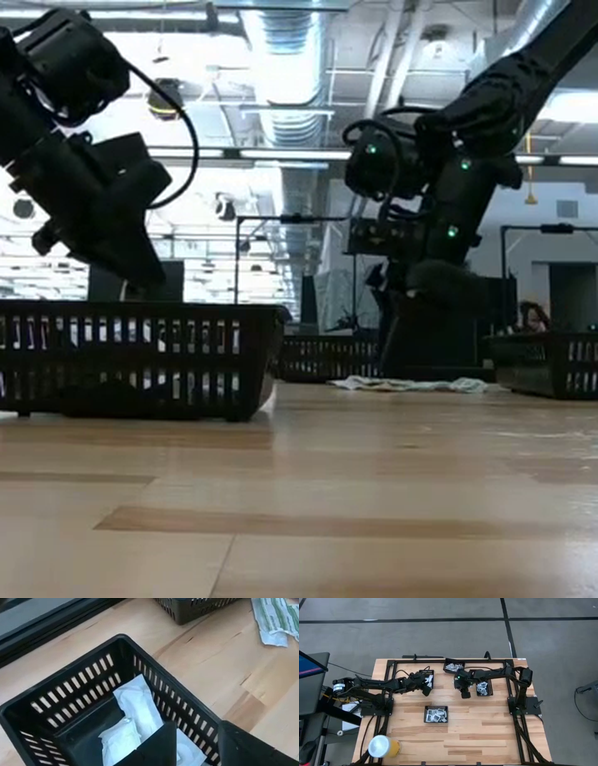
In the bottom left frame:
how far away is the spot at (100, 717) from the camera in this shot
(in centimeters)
~22.0 cm.

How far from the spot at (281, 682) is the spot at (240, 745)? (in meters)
~0.191 m.

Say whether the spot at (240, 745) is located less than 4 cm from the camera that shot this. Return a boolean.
False

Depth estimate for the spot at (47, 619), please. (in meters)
~0.276 m.

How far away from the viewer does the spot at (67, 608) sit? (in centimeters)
~28.4 cm.

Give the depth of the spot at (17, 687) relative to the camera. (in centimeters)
~24.8 cm.

